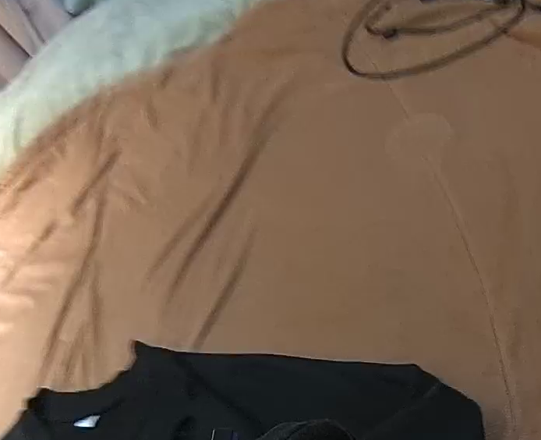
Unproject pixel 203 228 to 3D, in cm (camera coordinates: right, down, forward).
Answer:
(-5.4, 0.6, 39.6)

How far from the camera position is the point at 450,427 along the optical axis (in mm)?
182

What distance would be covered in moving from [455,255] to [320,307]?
83 millimetres

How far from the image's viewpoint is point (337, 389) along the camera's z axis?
0.226 meters

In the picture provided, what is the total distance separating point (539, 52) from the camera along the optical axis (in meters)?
0.309

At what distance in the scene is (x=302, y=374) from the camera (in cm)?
24.3

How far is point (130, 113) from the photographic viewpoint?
657mm

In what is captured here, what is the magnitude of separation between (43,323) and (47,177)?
0.313 m

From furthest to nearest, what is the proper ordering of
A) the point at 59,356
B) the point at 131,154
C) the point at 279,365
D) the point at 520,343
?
1. the point at 131,154
2. the point at 59,356
3. the point at 279,365
4. the point at 520,343

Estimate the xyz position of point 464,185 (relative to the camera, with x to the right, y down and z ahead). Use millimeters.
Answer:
(114, -24, 272)

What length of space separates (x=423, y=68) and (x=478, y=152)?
12.0 centimetres

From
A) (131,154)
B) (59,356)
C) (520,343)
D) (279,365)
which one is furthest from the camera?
(131,154)

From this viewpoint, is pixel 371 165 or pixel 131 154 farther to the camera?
pixel 131 154

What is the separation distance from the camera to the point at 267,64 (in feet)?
1.693

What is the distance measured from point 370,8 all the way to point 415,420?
0.426 m

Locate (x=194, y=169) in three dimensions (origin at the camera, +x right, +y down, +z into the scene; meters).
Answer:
(-0.073, -0.050, 0.467)

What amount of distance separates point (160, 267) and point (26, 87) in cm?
68.5

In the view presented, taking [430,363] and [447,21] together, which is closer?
[430,363]

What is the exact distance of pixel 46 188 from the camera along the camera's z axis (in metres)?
0.670

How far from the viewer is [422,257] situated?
0.258 metres

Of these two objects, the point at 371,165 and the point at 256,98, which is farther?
the point at 256,98

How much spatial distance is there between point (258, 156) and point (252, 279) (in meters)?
0.134

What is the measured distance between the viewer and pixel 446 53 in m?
0.368
